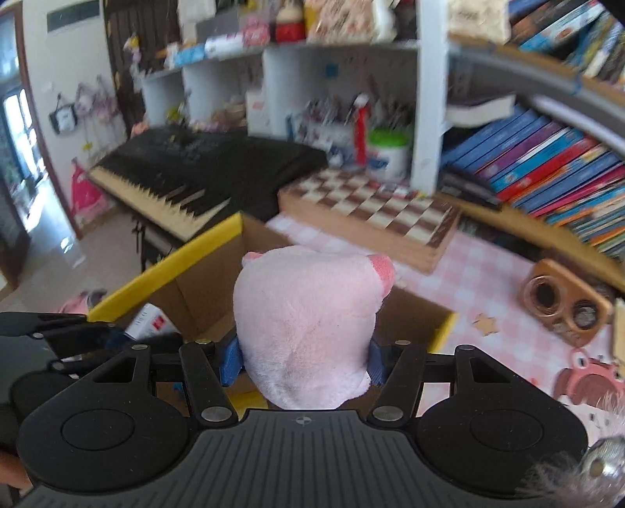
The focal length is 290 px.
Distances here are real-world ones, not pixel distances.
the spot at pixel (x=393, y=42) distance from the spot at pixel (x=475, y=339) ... 48 cm
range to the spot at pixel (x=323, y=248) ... 44 cm
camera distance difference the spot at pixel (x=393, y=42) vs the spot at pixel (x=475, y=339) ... 8 cm
